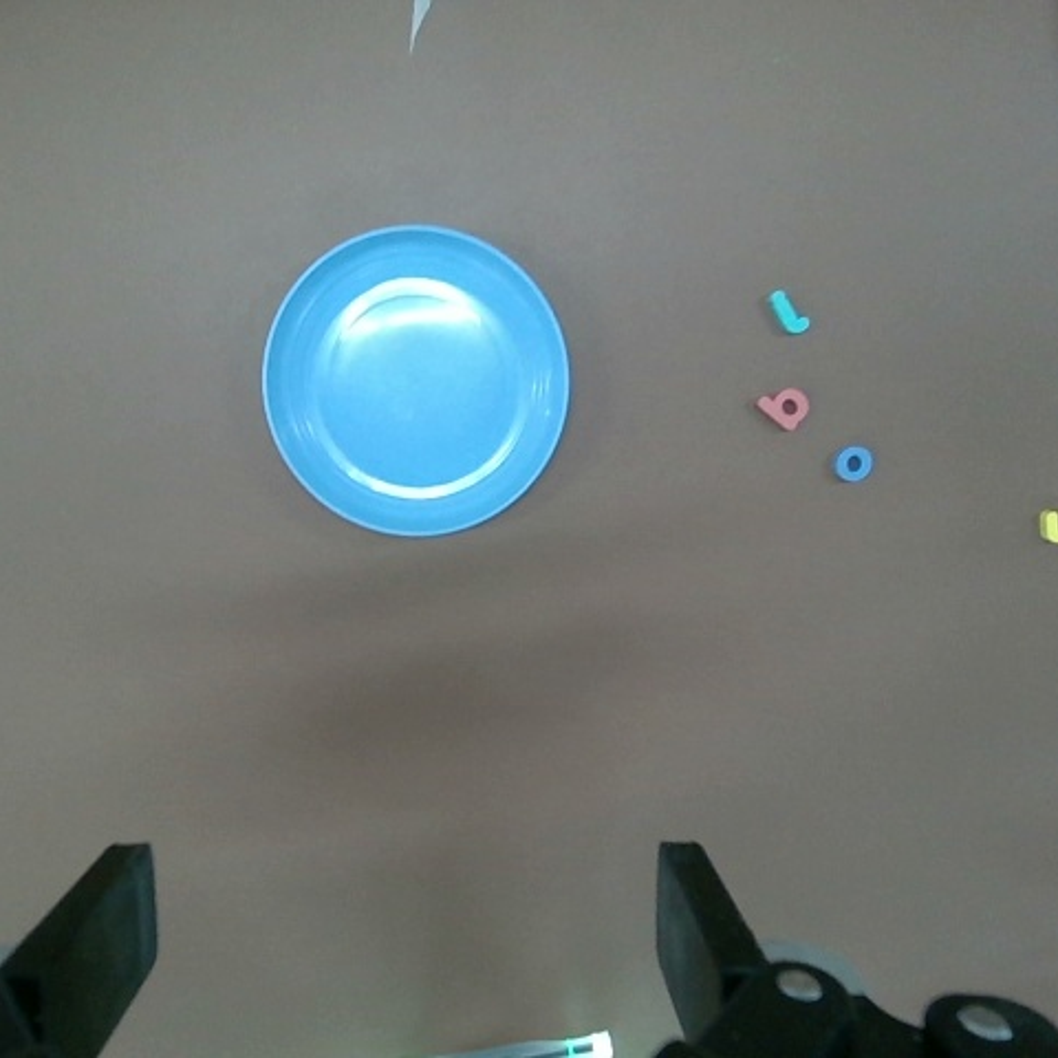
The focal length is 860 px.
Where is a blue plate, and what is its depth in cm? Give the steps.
Pixel: (415, 378)
Opposite edges: (416, 225), (416, 536)
Size in pixels = 536 - 225 = 311 px
True size ≈ 20.0 cm
Depth = focal length · true size / size in pixels = 860 · 20.0 / 311 = 55.3 cm
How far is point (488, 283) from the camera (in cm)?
55.3
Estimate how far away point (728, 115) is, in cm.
54.9
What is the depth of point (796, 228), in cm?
56.5
